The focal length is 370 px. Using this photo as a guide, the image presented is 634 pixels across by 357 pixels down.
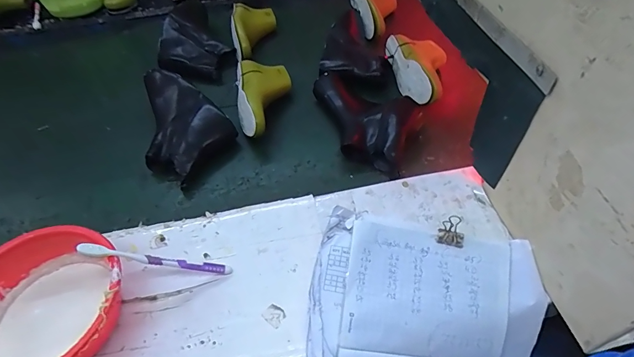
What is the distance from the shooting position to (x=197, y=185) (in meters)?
0.65

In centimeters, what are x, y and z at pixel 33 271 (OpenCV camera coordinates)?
(-38.0, 12.4, 49.8)

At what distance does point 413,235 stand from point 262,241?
214mm

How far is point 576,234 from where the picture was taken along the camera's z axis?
405 mm

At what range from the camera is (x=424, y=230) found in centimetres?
49.3

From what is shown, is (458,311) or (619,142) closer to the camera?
(619,142)

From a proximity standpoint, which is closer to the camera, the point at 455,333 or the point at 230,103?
the point at 455,333

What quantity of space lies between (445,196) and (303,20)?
0.67 metres

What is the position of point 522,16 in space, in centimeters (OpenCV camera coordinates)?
(23.5, -18.5, 42.5)

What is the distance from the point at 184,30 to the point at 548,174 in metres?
0.81

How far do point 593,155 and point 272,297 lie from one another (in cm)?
39.7

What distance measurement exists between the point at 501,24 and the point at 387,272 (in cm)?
34.2

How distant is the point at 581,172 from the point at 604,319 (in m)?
0.15

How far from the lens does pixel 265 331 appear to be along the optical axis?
0.46 meters

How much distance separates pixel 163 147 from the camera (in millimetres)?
651

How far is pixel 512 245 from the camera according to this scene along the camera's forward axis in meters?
0.49

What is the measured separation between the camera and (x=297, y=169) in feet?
2.18

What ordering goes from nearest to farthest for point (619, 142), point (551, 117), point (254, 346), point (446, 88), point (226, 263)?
1. point (619, 142)
2. point (551, 117)
3. point (254, 346)
4. point (226, 263)
5. point (446, 88)

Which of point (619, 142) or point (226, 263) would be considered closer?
point (619, 142)

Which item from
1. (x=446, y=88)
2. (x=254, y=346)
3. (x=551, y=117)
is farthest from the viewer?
(x=446, y=88)

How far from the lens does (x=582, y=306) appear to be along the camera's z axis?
416 millimetres

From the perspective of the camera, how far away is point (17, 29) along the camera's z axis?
102.1 centimetres

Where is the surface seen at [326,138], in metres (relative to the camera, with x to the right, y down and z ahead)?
(0.017, -0.077, 0.710)
